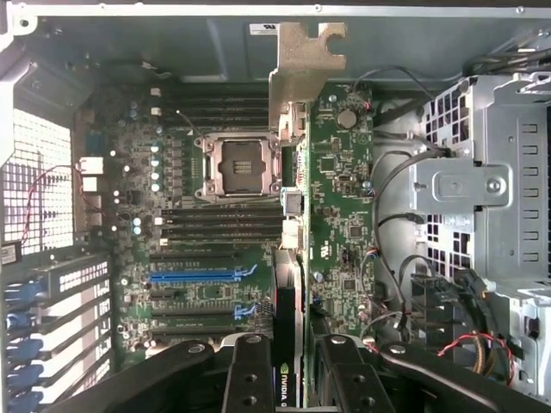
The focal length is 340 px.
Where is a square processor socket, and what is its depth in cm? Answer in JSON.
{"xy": [242, 163], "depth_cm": 36.4}
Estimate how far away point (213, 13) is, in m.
0.219
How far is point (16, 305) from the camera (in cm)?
24.2
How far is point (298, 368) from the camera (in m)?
0.125
